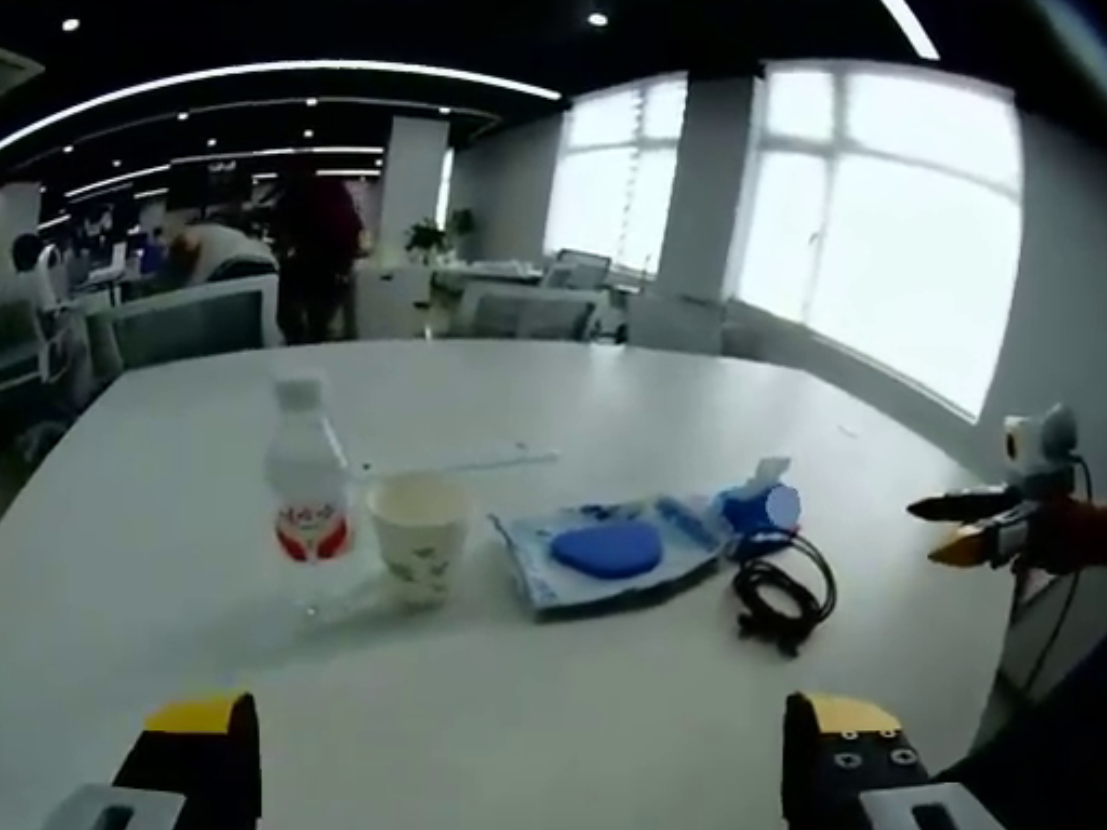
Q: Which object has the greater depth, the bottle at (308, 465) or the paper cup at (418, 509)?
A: The paper cup sits farther back.
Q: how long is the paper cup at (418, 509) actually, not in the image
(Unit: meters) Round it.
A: Maybe 0.10 m.
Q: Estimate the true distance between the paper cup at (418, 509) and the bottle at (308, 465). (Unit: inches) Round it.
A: Approximately 4 in.
